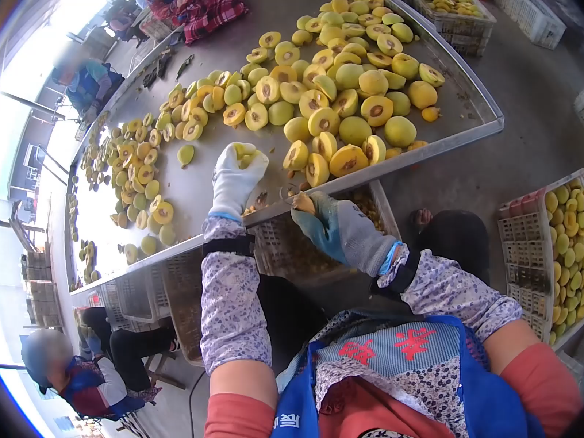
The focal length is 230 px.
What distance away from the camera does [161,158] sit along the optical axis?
599 millimetres

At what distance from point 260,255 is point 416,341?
442mm

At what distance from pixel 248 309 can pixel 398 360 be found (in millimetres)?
213

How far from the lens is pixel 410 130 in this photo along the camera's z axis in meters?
0.34

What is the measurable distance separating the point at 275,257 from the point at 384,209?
1.078ft

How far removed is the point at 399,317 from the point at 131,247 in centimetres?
73.9

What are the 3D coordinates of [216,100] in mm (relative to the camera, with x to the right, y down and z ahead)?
(-189, -288, 473)

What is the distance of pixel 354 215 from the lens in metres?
0.29

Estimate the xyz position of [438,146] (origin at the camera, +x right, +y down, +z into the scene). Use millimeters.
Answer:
(232, -114, 289)

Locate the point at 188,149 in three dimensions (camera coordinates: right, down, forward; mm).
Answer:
(-272, -179, 524)

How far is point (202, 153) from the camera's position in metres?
0.52

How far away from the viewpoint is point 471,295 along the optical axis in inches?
8.19

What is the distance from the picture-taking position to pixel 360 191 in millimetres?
649

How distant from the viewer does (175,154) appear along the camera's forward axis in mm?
570

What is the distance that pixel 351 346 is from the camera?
10.27 inches

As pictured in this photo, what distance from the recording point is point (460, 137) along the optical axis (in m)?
0.28

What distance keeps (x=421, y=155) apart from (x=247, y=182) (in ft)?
0.93
